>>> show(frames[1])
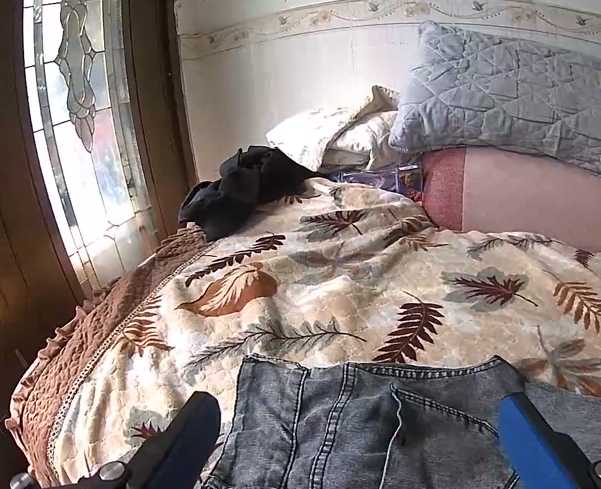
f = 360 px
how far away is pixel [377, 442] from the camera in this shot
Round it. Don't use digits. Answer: Twenty-five centimetres
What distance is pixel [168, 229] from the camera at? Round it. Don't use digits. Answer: One hundred twenty-eight centimetres
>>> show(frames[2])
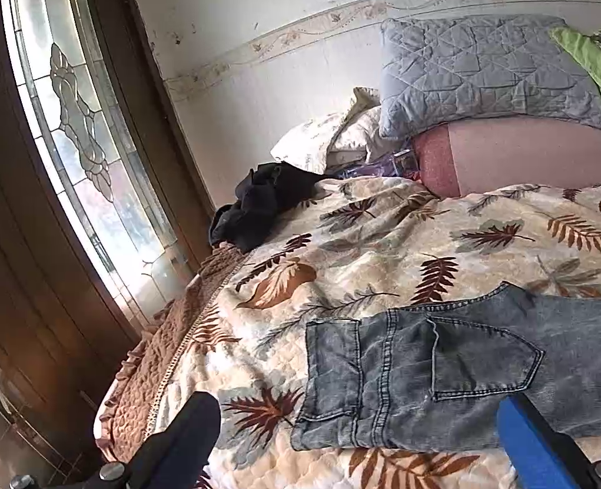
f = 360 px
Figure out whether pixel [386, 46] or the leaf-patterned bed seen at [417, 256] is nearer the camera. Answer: The leaf-patterned bed seen at [417, 256]
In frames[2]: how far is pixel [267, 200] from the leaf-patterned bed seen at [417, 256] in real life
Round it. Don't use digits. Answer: Forty-seven centimetres
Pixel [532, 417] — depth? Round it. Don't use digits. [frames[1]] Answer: Eight centimetres
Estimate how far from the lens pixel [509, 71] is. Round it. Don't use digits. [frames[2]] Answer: Sixty-nine centimetres
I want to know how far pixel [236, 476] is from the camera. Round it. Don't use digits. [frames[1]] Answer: Twenty-six centimetres
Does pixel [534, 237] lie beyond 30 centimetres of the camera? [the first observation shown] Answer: Yes
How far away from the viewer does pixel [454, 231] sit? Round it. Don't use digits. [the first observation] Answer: Seventy-six centimetres
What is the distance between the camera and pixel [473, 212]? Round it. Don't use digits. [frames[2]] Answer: Seventy-one centimetres
